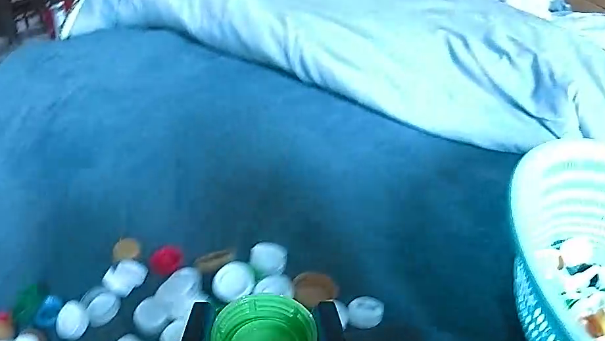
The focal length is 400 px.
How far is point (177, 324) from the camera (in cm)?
32.1
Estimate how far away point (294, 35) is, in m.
0.663
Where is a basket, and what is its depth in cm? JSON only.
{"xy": [566, 188], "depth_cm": 36.5}
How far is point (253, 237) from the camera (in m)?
0.423
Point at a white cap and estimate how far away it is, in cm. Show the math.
Pixel: (233, 280)
Edge pixels: (213, 290), (252, 272)
Apparent size = √((252 − 213)² + (290 − 272)²) = 43 px
Physical size ≈ 3.6 cm
Depth = focal length × physical size ÷ apparent size = 400 × 3.6 ÷ 43 = 33.5 cm
